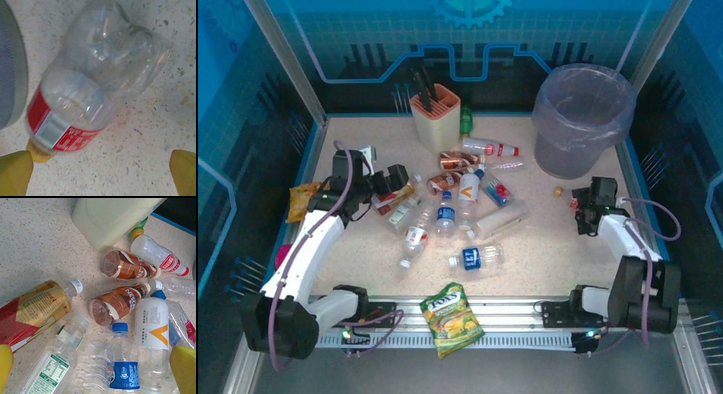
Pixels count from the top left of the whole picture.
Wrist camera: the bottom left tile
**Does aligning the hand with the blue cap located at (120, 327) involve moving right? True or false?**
True.

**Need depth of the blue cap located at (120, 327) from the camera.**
It's 12.0 inches away.

